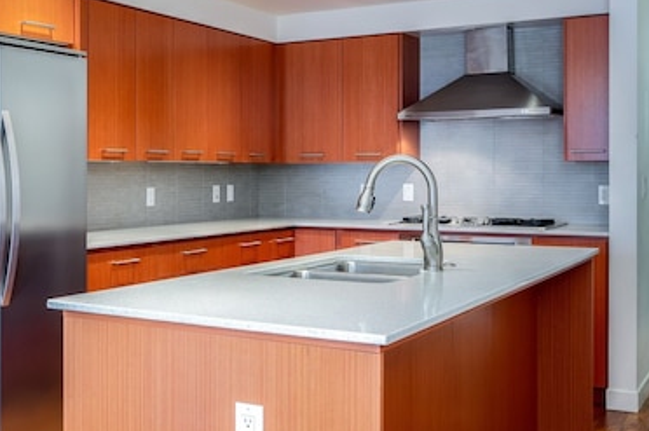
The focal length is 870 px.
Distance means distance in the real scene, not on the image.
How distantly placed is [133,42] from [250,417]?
9.70 ft

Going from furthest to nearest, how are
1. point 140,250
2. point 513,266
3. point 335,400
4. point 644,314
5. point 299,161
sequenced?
point 299,161 > point 644,314 > point 140,250 > point 513,266 > point 335,400

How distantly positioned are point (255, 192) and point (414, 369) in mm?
4195

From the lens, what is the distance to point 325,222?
5813 mm

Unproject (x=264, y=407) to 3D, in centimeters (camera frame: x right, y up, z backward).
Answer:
(-14, -46, -209)

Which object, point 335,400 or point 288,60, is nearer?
point 335,400

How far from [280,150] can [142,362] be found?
13.1 ft

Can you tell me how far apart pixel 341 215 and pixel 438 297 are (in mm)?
3958

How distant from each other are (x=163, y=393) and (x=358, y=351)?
572 mm

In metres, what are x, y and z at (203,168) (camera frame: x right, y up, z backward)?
(-0.81, 0.31, -5.79)

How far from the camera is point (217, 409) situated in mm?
2154

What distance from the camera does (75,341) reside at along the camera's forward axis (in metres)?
2.32

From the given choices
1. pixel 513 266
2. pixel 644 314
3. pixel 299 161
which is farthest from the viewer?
pixel 299 161

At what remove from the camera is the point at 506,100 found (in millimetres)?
5379

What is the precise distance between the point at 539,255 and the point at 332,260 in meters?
0.86

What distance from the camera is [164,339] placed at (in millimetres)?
2202

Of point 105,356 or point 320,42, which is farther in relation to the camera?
point 320,42

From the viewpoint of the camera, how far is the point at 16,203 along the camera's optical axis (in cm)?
326

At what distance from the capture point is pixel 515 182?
18.9 feet

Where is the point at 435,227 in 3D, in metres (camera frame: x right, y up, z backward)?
(0.37, -0.04, -3.03)

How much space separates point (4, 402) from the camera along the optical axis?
335 cm

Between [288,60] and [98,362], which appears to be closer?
[98,362]

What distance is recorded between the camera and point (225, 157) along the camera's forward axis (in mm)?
5525
